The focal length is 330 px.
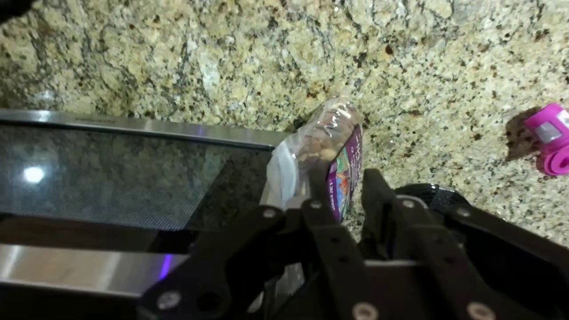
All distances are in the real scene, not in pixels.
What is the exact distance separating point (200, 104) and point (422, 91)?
0.27 metres

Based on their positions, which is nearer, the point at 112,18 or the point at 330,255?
the point at 330,255

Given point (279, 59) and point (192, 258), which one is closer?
point (192, 258)

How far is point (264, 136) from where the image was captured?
0.38 meters

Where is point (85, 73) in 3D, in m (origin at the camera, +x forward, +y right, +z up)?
(0.409, -0.252, 0.110)

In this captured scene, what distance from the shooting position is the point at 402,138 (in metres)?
0.41

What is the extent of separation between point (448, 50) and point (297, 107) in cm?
18.3

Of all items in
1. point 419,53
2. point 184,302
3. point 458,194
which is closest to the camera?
point 184,302

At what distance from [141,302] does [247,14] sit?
354 millimetres

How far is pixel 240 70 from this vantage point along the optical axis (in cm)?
39.4

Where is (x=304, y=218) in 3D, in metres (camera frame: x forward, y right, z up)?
(0.120, 0.006, -0.021)

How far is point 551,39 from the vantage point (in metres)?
0.36

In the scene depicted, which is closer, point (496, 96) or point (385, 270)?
point (385, 270)

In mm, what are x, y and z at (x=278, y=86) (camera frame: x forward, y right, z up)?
(398, -11, 92)

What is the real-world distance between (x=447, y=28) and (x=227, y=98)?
0.869ft

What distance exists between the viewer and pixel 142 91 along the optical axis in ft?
1.35

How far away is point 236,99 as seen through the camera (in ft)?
1.34

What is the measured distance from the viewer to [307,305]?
0.08 metres

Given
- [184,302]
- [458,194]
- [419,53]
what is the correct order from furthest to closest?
1. [458,194]
2. [419,53]
3. [184,302]

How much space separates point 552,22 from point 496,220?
1.173 feet

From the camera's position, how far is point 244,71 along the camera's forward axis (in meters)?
0.39

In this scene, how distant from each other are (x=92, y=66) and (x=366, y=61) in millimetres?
334

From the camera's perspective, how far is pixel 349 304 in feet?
0.23
